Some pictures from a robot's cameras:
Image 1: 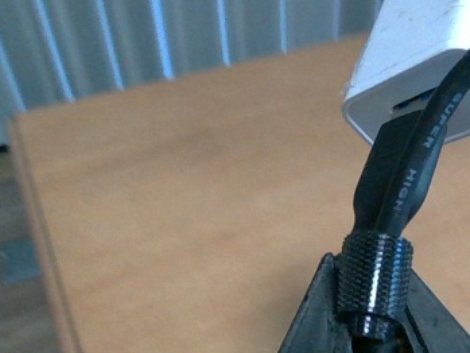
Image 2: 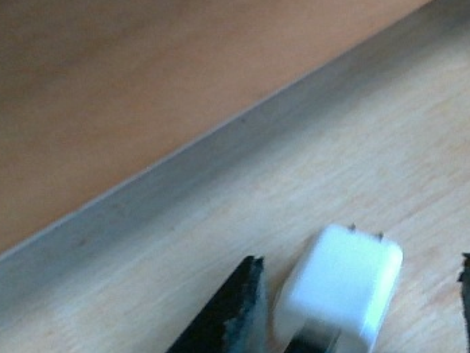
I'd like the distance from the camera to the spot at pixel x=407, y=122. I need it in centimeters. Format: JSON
{"answer_cm": 27}
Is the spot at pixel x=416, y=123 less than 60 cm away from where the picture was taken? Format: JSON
{"answer": true}
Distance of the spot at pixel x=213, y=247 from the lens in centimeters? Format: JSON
{"answer_cm": 25}
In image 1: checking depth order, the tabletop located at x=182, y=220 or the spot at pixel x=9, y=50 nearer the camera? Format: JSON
{"answer": "tabletop located at x=182, y=220"}
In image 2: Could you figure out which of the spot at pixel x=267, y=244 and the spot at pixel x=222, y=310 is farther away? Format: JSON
{"answer": "spot at pixel x=267, y=244"}
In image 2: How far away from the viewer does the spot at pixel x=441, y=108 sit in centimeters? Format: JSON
{"answer_cm": 27}
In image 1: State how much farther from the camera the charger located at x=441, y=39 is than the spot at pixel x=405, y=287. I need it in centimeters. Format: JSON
{"answer_cm": 4}
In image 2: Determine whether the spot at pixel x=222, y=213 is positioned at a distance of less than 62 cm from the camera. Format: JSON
{"answer": true}
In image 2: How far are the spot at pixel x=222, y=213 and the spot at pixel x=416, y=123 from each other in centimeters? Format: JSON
{"answer_cm": 11}
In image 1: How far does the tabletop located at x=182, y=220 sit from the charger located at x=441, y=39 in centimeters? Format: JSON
{"answer_cm": 29}
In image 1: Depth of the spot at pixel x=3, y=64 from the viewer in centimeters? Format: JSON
{"answer_cm": 130}
